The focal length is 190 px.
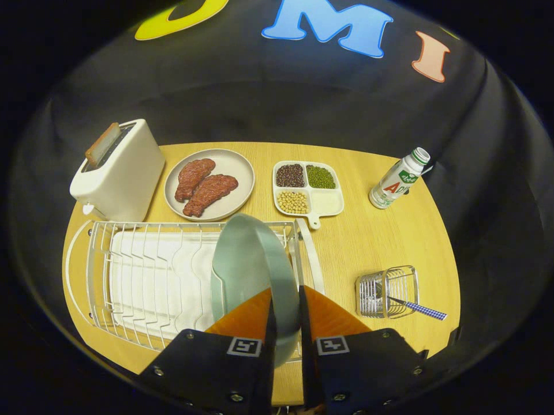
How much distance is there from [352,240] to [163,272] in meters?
0.381

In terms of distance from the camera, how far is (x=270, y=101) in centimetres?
46.0

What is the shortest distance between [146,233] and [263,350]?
0.351 metres

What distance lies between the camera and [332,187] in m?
0.424

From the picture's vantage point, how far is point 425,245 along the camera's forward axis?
0.372 m

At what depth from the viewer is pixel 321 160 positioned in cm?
48.9

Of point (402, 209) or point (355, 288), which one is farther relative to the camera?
point (402, 209)

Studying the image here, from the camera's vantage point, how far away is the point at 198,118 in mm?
470

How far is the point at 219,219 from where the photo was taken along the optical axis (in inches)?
13.92

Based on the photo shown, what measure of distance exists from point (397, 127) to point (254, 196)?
0.610 meters

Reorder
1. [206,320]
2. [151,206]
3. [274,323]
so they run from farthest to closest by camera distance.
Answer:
[151,206] → [206,320] → [274,323]

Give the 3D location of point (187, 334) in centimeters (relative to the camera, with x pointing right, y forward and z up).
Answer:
(-4.4, 6.2, -6.7)

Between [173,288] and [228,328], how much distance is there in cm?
25.6

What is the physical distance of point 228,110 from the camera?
0.470 m

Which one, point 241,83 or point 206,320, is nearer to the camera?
point 206,320

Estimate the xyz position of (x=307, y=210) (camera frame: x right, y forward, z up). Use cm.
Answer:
(6.1, 37.8, -0.7)

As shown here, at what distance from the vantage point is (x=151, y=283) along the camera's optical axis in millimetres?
259

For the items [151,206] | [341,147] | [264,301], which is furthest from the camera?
[341,147]

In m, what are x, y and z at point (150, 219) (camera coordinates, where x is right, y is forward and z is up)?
(-0.274, 0.343, -0.027)

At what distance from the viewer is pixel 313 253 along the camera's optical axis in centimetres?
21.6

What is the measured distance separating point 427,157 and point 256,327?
402 mm

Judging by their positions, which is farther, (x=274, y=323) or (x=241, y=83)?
(x=241, y=83)

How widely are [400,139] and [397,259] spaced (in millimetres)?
564
